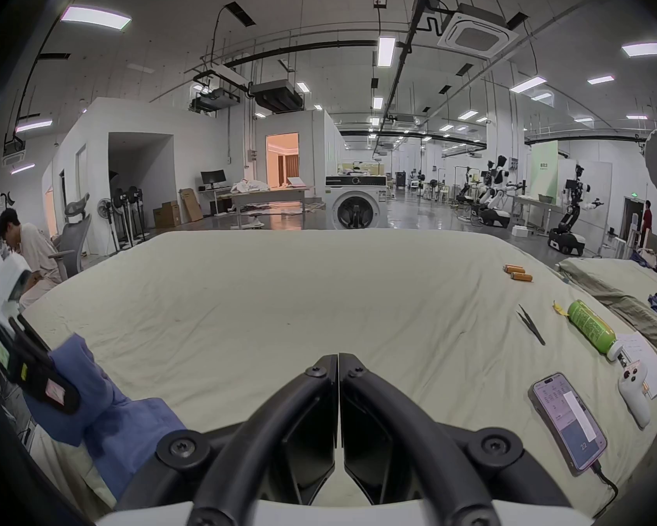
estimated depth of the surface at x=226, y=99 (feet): 15.5
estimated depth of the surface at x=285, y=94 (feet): 15.5
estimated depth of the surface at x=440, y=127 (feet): 22.1
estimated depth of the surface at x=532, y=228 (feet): 12.0
